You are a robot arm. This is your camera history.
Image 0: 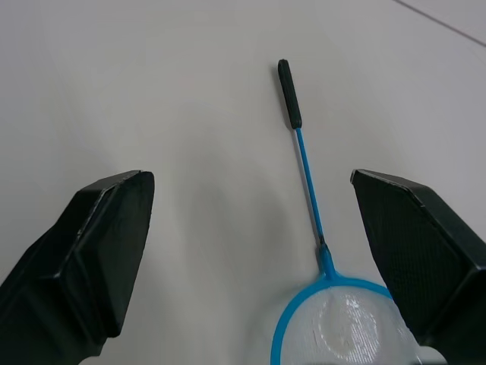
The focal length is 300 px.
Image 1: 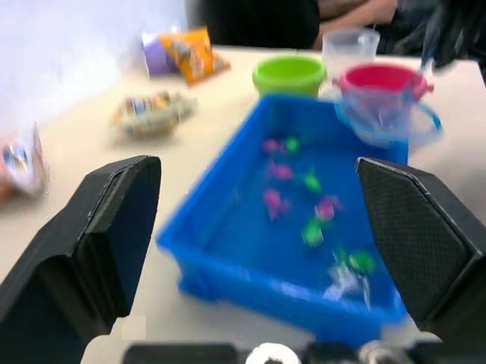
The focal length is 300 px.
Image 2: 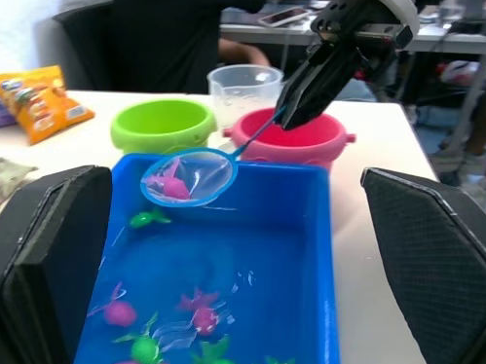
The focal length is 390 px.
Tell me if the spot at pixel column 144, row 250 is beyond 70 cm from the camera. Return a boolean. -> False
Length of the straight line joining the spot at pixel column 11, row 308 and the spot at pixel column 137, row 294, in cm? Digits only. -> 26.1
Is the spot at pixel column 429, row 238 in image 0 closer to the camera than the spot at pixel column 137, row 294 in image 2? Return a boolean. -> True
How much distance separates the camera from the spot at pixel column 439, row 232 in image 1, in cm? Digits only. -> 6.2
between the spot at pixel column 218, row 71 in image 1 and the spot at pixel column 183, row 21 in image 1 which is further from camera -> spot at pixel column 183, row 21 in image 1
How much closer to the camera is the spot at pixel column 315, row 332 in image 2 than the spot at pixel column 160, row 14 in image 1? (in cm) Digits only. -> 59.6
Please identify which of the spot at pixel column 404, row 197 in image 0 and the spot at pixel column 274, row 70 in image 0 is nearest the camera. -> spot at pixel column 404, row 197 in image 0
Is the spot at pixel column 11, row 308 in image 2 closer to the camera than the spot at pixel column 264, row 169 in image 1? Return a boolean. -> True
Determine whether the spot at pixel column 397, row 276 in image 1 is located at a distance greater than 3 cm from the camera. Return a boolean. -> True
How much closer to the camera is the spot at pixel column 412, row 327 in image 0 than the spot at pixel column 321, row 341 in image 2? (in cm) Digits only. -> 13.9
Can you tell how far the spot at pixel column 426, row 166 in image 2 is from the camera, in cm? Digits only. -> 49.9
